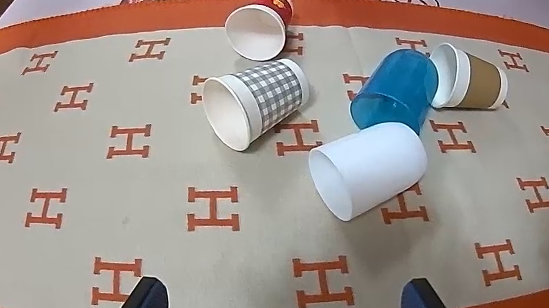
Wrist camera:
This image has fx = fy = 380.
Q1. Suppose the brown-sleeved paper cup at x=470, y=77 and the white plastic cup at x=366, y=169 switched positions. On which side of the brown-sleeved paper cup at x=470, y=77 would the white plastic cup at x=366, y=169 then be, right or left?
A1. right

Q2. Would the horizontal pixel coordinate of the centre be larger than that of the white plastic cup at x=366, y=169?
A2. no

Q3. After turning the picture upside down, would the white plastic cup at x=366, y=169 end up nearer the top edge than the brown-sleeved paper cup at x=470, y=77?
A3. yes

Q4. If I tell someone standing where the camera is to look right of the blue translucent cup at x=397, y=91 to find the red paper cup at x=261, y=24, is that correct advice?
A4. no

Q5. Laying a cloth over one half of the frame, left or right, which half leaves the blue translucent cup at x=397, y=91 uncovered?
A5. left

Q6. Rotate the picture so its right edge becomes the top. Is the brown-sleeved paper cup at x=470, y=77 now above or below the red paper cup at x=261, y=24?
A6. above

